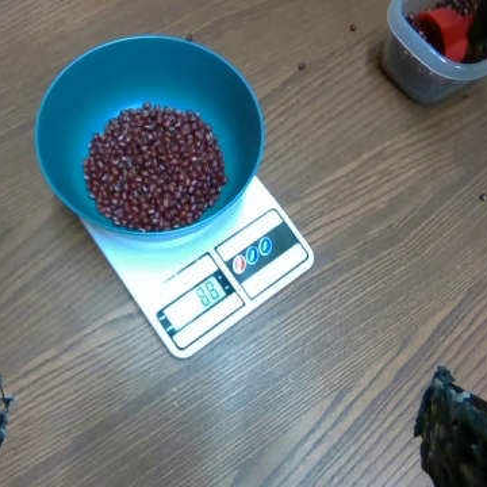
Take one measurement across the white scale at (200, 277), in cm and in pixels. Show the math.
True size ≈ 15.1 cm
Edges: (132, 293), (273, 198)
Apparent size = sqrt((273 - 132)^2 + (293 - 198)^2) = 170 px
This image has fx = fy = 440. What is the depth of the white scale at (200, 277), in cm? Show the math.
Depth = focal length * true size / apparent size = 440 * 15.1 / 170 = 39.1 cm
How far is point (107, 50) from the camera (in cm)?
34.3
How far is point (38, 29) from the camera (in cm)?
46.9
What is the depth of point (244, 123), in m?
0.358
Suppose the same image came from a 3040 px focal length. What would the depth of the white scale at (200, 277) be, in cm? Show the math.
Depth = focal length * true size / apparent size = 3040 * 15.1 / 170 = 270.0 cm
